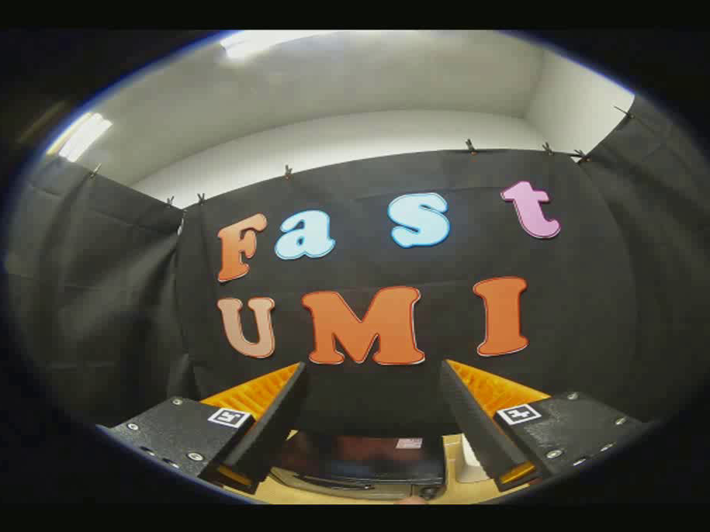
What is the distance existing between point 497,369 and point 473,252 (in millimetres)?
430

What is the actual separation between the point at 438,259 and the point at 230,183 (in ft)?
5.866

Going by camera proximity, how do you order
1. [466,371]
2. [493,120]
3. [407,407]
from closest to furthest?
[466,371] → [407,407] → [493,120]

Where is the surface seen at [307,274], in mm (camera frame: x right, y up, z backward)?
(-162, -34, -858)

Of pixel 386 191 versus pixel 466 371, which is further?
pixel 386 191

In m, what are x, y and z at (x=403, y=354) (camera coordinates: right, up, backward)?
(0.141, -0.305, -0.708)

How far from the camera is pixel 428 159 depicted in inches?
34.32

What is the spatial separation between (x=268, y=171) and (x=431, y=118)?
4.689 ft

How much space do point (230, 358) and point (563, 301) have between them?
4.127ft

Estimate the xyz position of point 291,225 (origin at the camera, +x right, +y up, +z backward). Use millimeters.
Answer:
(-242, 177, -932)

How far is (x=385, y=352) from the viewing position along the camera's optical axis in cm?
72.3

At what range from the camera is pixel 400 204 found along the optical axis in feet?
2.744

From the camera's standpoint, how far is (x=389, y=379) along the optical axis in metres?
0.700

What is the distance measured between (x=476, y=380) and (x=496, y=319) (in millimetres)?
679

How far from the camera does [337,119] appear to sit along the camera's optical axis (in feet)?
6.077

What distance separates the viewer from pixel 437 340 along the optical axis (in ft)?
2.278

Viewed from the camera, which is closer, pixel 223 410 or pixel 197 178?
pixel 223 410

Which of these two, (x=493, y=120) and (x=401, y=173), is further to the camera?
(x=493, y=120)

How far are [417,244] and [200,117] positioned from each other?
234.7 cm

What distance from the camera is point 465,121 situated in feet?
5.635

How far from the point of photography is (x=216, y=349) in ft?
3.000

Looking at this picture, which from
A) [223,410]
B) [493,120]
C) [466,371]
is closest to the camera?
[223,410]

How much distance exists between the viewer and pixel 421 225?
0.799 m
